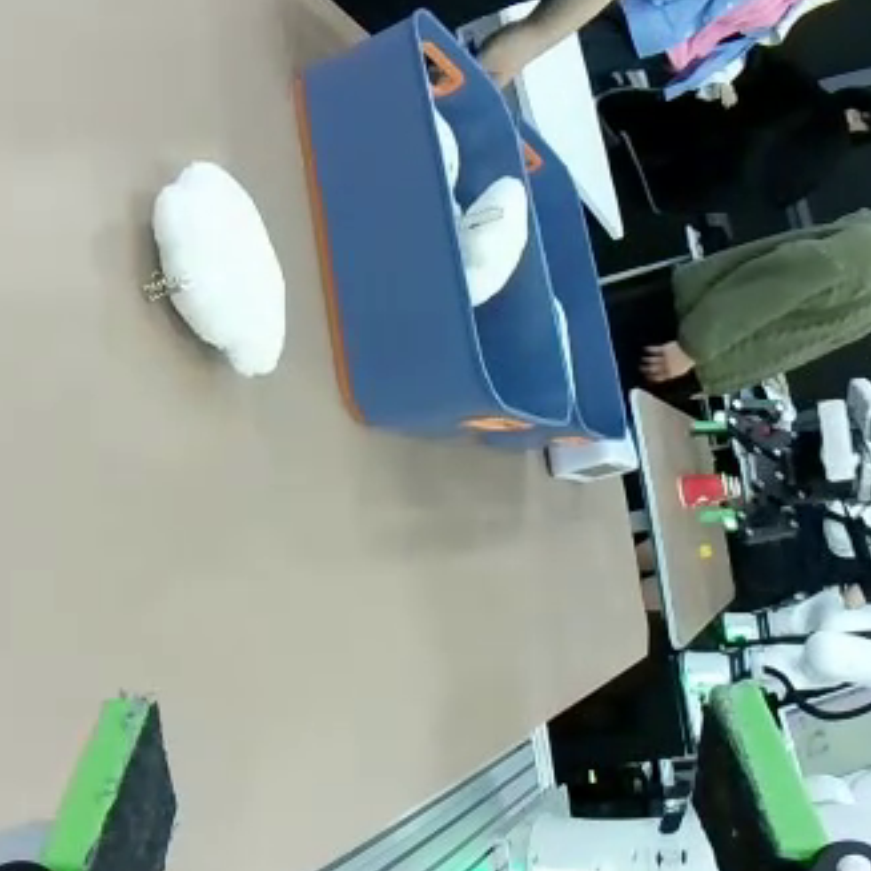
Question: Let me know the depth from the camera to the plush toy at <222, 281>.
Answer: 447 mm.

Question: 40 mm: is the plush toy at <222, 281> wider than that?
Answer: yep

